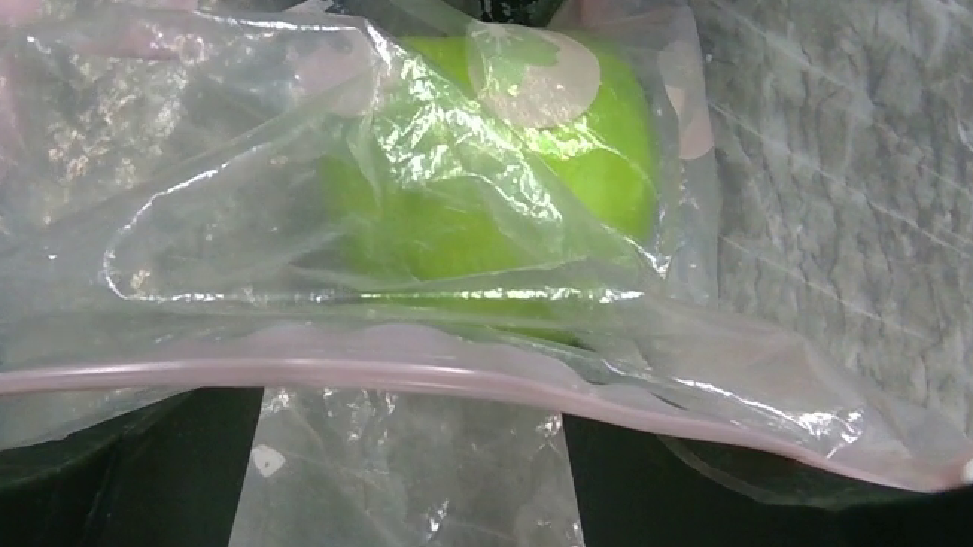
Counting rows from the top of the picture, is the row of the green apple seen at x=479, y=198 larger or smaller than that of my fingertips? smaller
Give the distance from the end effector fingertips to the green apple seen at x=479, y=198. 40 mm
